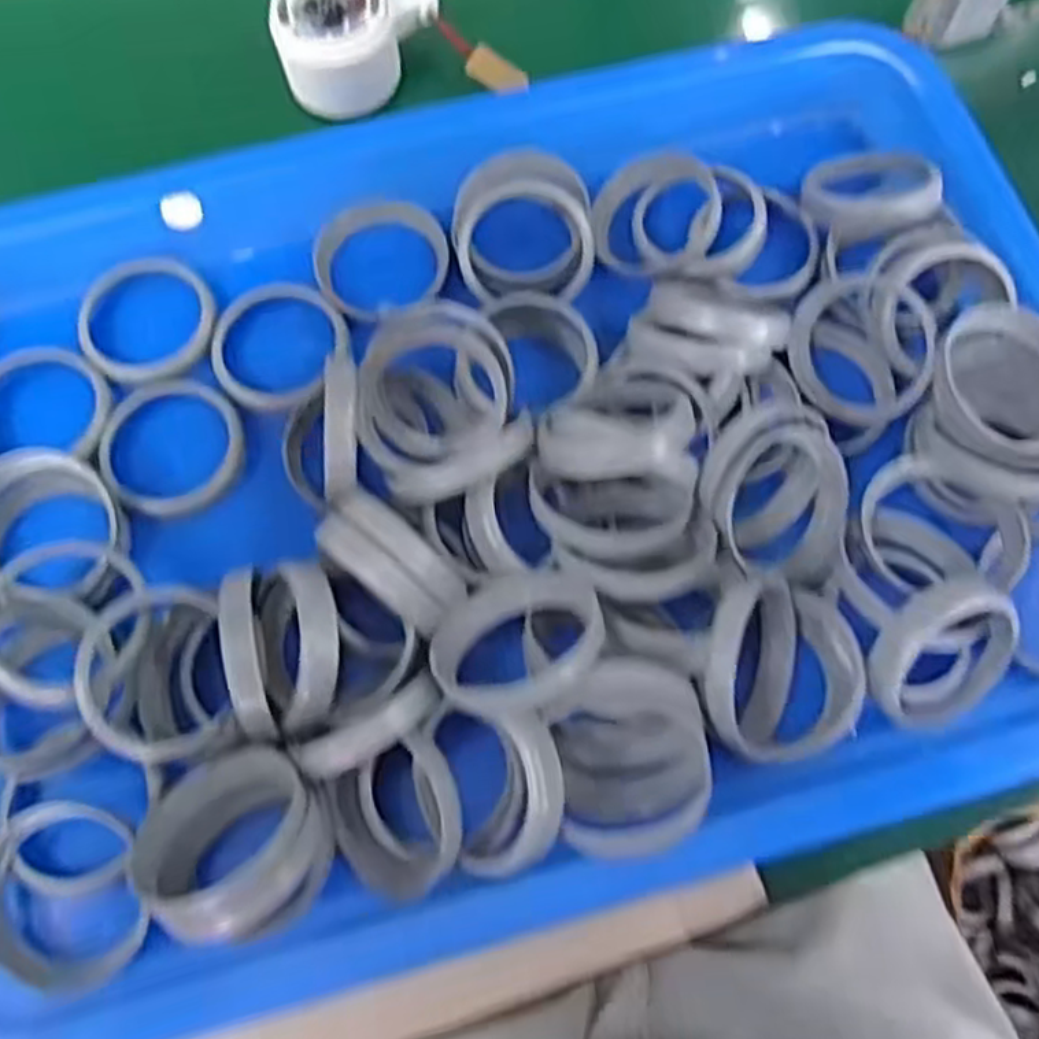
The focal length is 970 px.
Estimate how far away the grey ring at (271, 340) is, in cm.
41.6
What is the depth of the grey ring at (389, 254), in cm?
43.7
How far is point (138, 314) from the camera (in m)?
0.42
